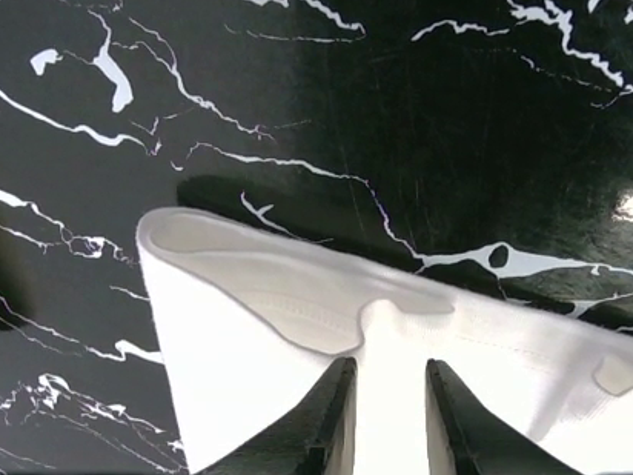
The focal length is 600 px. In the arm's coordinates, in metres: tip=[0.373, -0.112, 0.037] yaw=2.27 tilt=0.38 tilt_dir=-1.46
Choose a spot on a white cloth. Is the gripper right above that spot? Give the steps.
White cloth: pixel (255, 309)
Spot straight below the gripper: (411, 329)
Error right in the picture ≈ -0.042 m
Error up in the picture ≈ 0.003 m
Picture right, in the arm's axes = (cos(yaw), sin(yaw)) = (cos(2.27), sin(2.27)) = (-0.644, 0.765)
Picture up, in the arm's axes = (-sin(yaw), cos(yaw)) = (-0.765, -0.644)
Move = error right × picture right + error up × picture up = -0.042 × (-0.644, 0.765) + 0.003 × (-0.765, -0.644) = (0.025, -0.034) m
New position = tip + move = (0.373, -0.112) + (0.025, -0.034) = (0.398, -0.146) m
Distance to move = √(0.025² + (-0.034)²) = 0.042 m
Lined up (within 0.02 m)? 0.042 ≥ 0.02, so no
